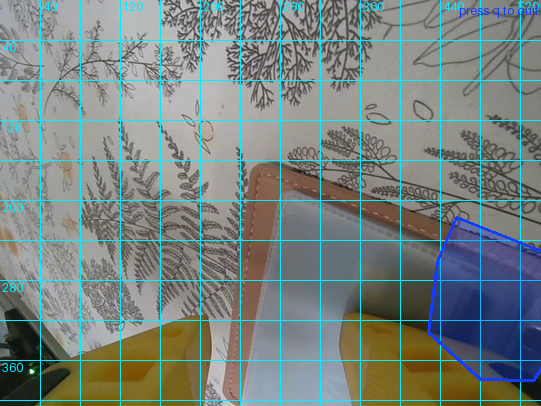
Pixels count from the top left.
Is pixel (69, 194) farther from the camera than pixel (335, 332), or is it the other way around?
pixel (69, 194)
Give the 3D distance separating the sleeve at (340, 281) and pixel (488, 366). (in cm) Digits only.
4.0
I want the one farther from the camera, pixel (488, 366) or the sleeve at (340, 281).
sleeve at (340, 281)
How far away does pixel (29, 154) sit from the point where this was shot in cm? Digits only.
23.1
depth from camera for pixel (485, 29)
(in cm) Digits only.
6.4
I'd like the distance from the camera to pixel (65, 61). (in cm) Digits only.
16.8
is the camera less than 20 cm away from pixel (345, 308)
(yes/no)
yes
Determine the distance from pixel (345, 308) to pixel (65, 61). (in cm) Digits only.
17.7
